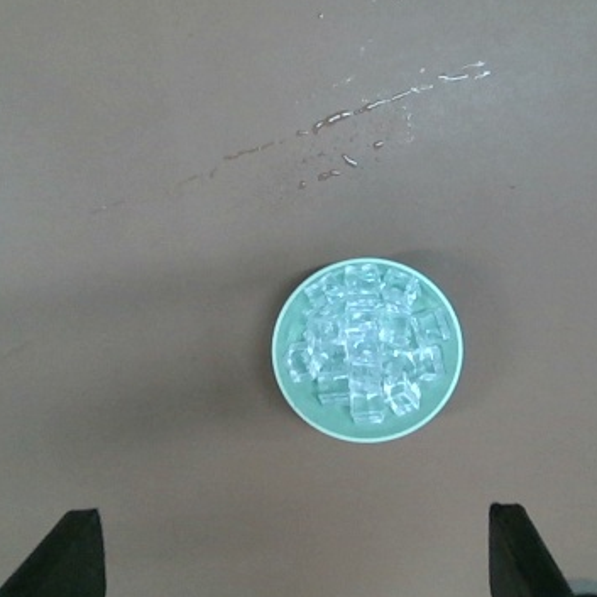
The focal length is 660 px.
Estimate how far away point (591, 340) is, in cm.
50.8
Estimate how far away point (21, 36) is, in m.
0.475
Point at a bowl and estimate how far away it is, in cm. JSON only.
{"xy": [281, 352], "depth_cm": 46.7}
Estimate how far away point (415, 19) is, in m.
0.468
